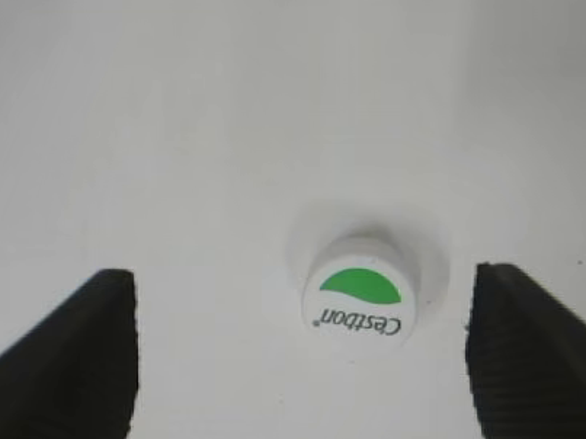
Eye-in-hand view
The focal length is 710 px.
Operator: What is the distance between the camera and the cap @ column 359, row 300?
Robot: 0.184 meters.
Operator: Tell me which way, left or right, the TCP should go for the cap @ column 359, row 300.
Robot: Right.
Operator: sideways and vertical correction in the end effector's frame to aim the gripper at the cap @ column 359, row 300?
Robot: Right 0.015 meters, then down 0.034 meters.
